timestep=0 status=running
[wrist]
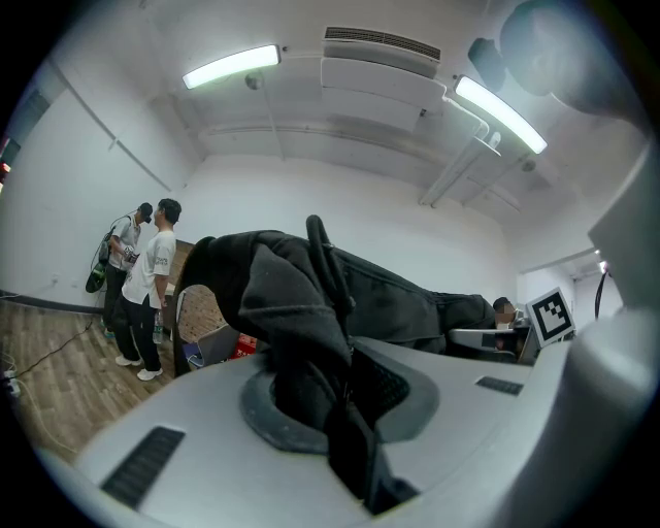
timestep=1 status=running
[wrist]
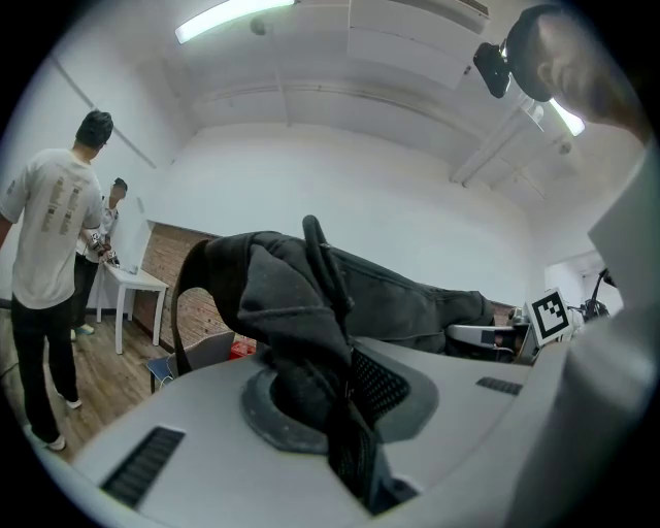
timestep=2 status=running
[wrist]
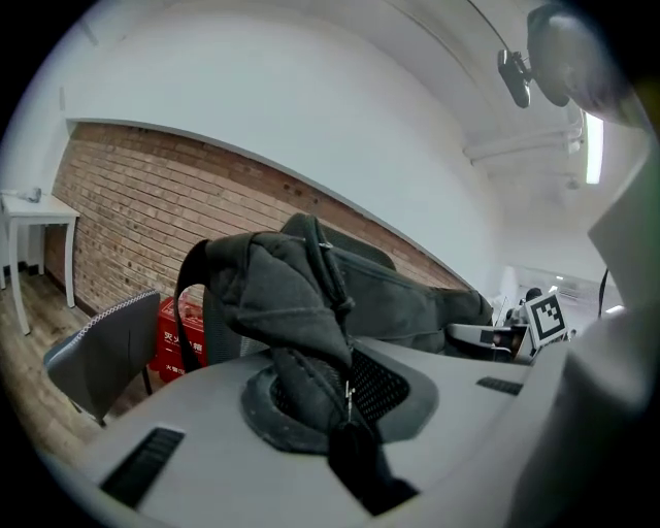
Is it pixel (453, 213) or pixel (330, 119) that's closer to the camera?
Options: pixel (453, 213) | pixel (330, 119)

pixel (330, 119)

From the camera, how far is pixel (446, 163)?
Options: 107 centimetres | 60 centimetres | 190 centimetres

107 centimetres

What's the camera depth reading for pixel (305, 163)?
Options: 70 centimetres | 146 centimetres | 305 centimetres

70 centimetres

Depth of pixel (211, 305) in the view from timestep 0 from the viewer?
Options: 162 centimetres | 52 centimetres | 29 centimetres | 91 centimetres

162 centimetres

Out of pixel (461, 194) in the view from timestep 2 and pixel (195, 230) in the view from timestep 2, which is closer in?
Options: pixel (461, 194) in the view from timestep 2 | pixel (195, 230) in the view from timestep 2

pixel (195, 230) in the view from timestep 2

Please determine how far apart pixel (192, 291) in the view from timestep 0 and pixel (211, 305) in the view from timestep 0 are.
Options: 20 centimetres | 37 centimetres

37 centimetres

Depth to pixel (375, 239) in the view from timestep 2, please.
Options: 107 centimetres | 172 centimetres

107 centimetres

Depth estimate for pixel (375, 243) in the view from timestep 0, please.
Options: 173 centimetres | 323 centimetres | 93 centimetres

173 centimetres

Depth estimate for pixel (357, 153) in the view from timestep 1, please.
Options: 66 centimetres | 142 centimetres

142 centimetres

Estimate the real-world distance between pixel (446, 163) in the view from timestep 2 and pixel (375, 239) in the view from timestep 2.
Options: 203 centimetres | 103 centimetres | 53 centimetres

103 centimetres

